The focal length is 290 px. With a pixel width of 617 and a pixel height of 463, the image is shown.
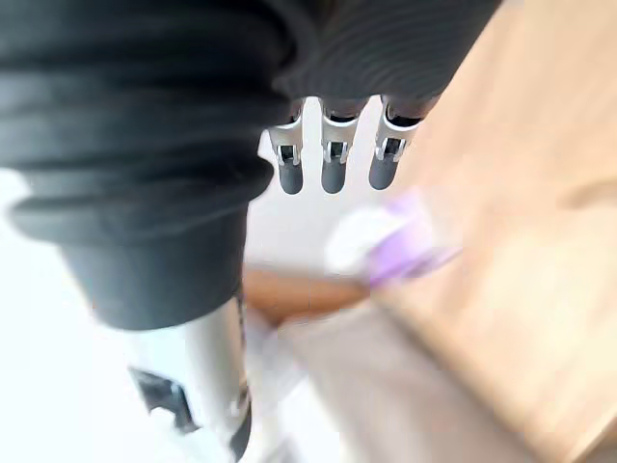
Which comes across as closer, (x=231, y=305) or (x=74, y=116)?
(x=74, y=116)

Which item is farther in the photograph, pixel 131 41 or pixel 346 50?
pixel 346 50

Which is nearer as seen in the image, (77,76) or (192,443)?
(77,76)

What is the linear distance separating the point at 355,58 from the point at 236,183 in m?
0.037

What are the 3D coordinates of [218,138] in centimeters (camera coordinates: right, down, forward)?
(-1.5, -1.8, 5.1)

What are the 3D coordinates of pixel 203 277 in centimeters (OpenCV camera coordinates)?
(-2.0, 0.7, 6.1)

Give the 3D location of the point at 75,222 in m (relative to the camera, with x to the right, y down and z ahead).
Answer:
(-0.038, -0.003, 0.049)

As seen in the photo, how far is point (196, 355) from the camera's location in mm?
67

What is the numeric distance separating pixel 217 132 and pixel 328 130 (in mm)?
99

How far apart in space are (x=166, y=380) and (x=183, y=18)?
72 mm

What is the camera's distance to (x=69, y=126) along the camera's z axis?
4.3 centimetres

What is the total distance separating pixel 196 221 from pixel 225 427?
61 millimetres

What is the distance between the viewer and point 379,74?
0.069 m

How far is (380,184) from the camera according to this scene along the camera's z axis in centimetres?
17.7

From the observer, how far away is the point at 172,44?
0.041 metres

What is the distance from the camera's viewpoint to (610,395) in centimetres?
21.0

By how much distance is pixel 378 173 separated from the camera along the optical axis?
16.7 centimetres

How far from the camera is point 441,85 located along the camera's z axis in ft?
0.248

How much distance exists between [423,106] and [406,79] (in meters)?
0.034

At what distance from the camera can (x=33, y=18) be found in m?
0.035
